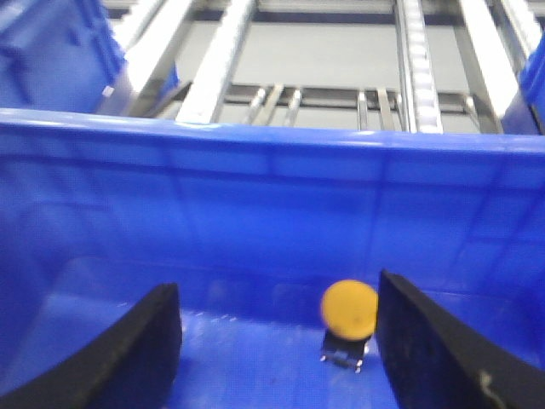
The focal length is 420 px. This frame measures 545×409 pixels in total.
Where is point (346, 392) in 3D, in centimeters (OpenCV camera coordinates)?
(5.6, 14.4, 30.8)

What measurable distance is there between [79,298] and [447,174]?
310 mm

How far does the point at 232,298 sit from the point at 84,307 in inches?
4.94

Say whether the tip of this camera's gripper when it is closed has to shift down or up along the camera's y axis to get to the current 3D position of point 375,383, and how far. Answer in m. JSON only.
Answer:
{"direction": "down", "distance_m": 0.106}

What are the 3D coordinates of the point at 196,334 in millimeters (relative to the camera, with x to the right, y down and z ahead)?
(-60, 113, 341)

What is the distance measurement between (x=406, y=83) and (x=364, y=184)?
1.189 ft

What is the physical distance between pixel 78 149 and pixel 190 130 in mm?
82

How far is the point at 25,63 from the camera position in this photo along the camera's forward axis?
395mm

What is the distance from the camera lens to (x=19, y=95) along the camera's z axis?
15.74 inches

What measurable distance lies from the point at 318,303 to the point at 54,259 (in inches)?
9.16

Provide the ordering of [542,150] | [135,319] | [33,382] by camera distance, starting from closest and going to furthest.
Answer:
1. [33,382]
2. [135,319]
3. [542,150]

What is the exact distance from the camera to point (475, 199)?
0.867 feet

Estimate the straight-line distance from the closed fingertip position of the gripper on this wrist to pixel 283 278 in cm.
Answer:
25.1

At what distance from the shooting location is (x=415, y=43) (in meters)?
0.643

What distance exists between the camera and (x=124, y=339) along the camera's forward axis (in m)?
0.084

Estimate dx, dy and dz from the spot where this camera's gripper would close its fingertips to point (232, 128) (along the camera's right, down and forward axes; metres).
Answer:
(-0.026, -0.073, 0.142)

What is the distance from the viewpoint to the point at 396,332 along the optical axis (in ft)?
0.330

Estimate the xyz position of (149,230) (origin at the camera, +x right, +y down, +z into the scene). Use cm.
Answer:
(-9.8, 2.9, 34.2)

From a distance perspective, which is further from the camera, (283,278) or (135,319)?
(283,278)

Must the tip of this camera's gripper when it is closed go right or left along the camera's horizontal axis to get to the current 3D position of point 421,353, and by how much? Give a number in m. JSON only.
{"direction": "right", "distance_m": 0.028}

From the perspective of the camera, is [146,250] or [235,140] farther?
[146,250]

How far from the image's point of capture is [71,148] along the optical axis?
28.1 cm

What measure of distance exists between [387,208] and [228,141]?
0.374ft

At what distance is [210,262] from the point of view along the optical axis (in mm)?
366

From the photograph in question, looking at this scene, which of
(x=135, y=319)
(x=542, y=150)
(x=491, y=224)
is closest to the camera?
(x=135, y=319)

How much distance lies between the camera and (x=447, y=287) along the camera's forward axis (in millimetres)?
342

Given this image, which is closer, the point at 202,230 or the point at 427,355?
the point at 427,355
